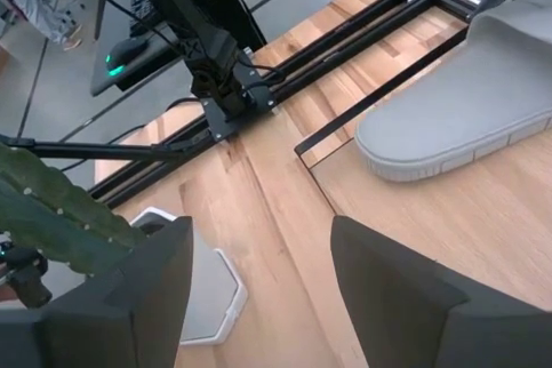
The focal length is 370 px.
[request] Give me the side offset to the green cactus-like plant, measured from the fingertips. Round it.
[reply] left: 0.17 m
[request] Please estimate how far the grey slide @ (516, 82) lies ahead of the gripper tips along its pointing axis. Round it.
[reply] approx. 0.17 m
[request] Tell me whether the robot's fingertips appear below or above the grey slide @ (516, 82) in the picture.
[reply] below
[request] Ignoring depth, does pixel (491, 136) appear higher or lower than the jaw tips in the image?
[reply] higher
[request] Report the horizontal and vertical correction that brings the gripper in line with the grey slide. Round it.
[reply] right: 0.19 m; up: 0.02 m
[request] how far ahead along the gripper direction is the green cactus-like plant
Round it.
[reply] approx. 0.15 m
